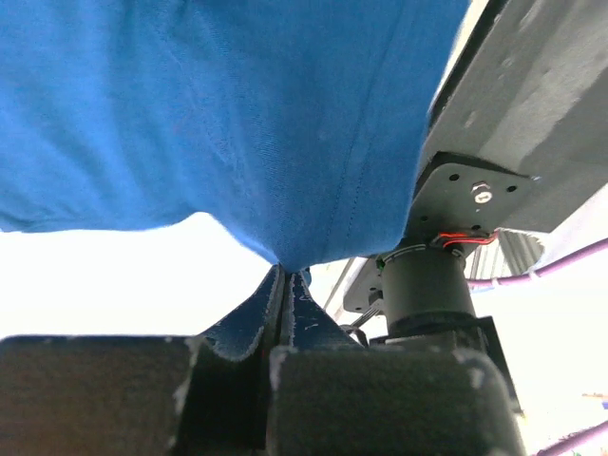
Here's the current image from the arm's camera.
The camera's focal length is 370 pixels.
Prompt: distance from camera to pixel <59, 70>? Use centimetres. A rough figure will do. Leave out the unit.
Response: 19

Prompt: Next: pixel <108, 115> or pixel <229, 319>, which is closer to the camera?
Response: pixel <229, 319>

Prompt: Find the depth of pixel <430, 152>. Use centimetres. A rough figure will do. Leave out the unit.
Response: 22

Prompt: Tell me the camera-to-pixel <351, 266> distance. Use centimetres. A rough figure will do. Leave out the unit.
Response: 33

